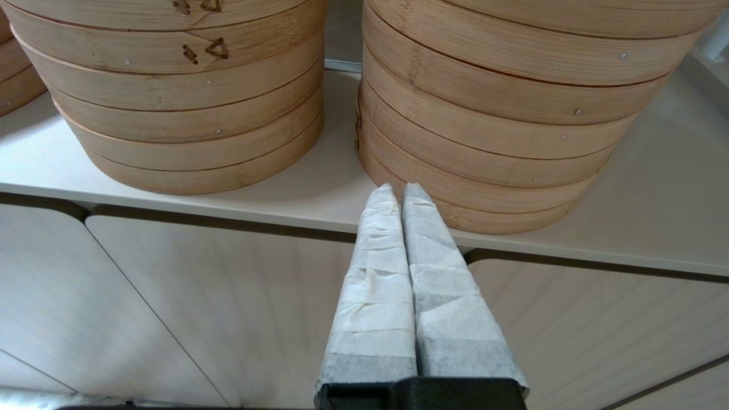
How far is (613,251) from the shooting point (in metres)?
0.319

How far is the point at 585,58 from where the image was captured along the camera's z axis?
0.204 m

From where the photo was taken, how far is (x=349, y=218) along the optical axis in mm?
332

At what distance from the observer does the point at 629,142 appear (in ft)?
1.366
